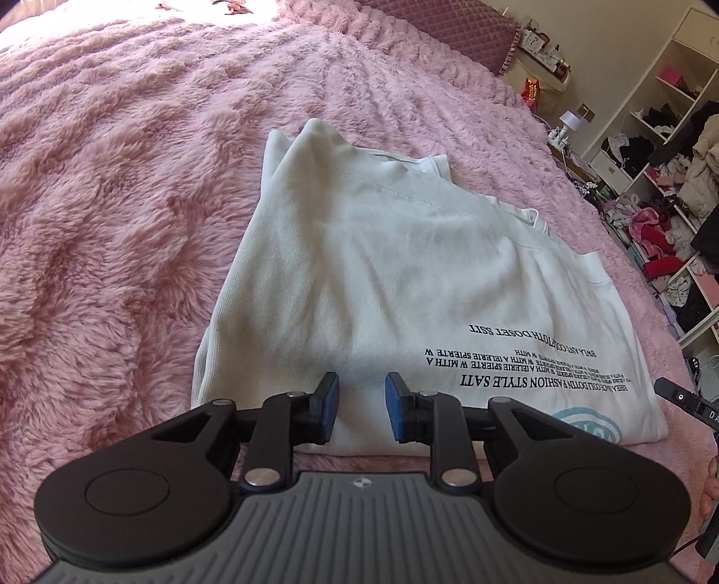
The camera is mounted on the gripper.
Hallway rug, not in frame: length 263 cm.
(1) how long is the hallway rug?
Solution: The hallway rug is 263 cm long.
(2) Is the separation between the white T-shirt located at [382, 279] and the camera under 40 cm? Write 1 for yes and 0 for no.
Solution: 1
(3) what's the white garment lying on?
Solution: a fluffy pink blanket
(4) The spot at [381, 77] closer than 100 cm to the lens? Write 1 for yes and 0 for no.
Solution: 1
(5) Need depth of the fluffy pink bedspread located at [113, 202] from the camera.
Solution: about 16.0 cm
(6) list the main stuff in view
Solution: white garment, pink fluffy blanket, black gripper, lamp, shelves, piled clothes
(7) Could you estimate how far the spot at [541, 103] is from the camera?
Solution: about 154.4 cm
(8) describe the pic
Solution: A black gripper with blue-tipped fingers is in front of a folded white garment with printed text, on a fluffy pink bed, with a lamp and shelves of messy clothes in the background.
